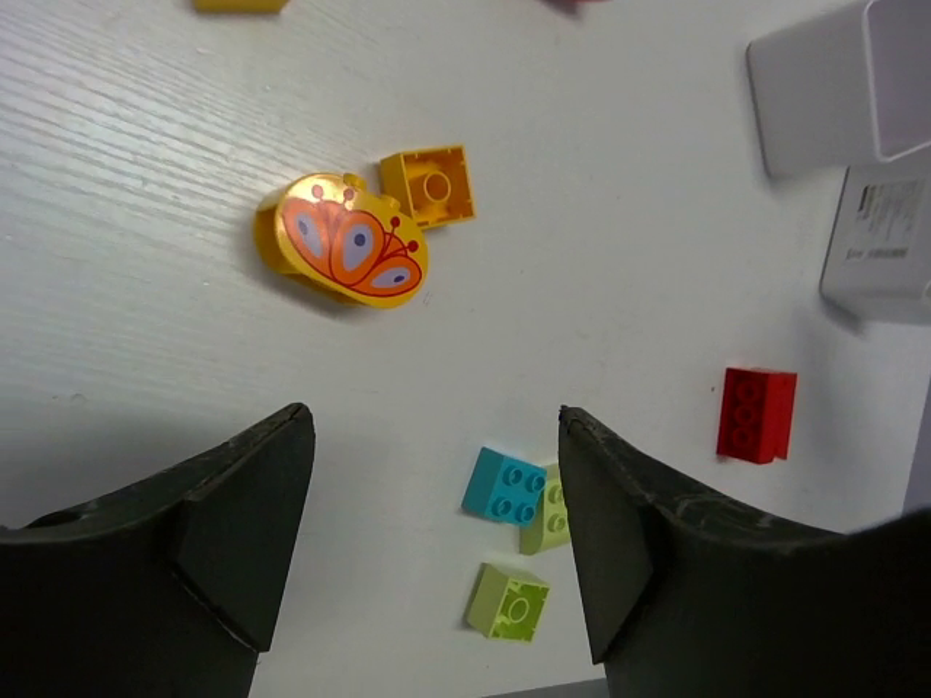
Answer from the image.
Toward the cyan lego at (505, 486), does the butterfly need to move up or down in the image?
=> down
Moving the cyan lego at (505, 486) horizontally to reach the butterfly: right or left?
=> left
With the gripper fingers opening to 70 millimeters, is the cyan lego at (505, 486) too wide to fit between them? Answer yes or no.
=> no
